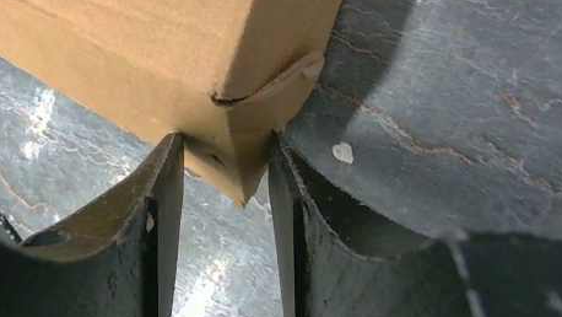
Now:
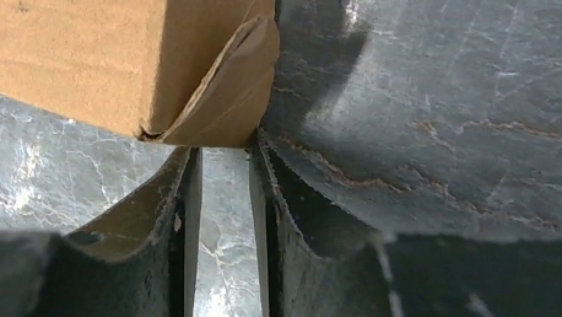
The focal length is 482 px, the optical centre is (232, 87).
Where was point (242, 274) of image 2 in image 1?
hidden
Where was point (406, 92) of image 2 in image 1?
[493, 64]
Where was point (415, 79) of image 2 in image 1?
[504, 51]
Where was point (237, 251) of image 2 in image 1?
hidden
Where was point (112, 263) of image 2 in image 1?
on the gripper
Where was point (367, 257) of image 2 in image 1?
on the gripper
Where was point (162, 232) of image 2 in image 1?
on the gripper
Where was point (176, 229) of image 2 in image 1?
on the gripper
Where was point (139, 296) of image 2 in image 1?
on the gripper
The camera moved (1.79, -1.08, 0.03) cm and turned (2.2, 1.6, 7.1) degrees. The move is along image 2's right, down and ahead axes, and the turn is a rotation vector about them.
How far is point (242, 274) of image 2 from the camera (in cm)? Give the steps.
Same point in image 1: hidden, so can't triangulate
Estimated depth ≈ 16.1 cm
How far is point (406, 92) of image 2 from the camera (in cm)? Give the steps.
Same point in image 1: (493, 64)
Lens distortion: small
Corrected for the turn = (493, 64) rotated by (-2.2, -1.6, -7.1) degrees = (472, 52)
Shift in x = 472 − 406 = 66 px
Pixels from centre = 472 − 232 = 240 px
Depth = (focal length × move right − pixels from centre × move ahead) / shift = (482 × 1.79 − 240 × 0.03) / 66 = (862.78 − 7.2) / 66 = 855.58 / 66 = 13.0 cm
